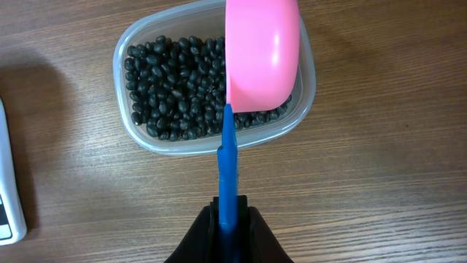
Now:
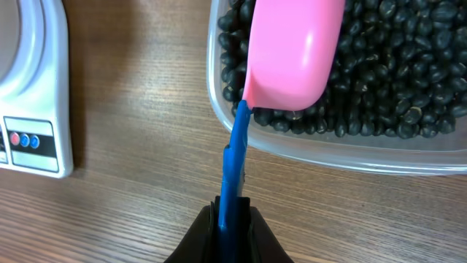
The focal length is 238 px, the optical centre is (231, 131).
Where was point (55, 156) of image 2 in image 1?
[6, 223]
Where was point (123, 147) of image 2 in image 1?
[73, 196]
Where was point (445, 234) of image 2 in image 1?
[322, 183]
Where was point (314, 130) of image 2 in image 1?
[205, 133]
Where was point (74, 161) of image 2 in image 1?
[27, 223]
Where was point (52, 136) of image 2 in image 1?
[1, 205]
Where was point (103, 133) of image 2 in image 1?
[52, 188]
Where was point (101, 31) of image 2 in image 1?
[36, 105]
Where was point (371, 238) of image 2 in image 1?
[281, 203]
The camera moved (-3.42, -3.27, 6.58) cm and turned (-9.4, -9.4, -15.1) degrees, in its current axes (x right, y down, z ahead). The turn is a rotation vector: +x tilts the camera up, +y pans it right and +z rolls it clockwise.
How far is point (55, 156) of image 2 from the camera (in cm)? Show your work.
Match in image 1: (6, 223)
Lens distortion: small
With the camera's turn undone = (6, 223) rotated by (9.4, 9.4, 15.1) degrees = (66, 125)
Disparity in y = 125 - 156 = -31 px
Pixels from centre = 125 - 131 = -6 px
Depth = (focal length × move down - pixels from centre × move ahead) / disparity = (238 × (-3.27) - (-6) × 6.58) / (-31) = (-778.26 - (-39.48)) / (-31) = -738.78 / (-31) = 23.8 cm
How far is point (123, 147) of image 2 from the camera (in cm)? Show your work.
Match in image 1: (73, 196)
Lens distortion: small
With the camera's turn undone = (73, 196) rotated by (9.4, 9.4, 15.1) degrees = (121, 118)
Disparity in y = 118 - 147 = -29 px
Pixels from centre = 118 - 131 = -13 px
Depth = (focal length × move down - pixels from centre × move ahead) / disparity = (238 × (-3.27) - (-13) × 6.58) / (-29) = (-778.26 - (-85.54)) / (-29) = -692.72 / (-29) = 23.9 cm
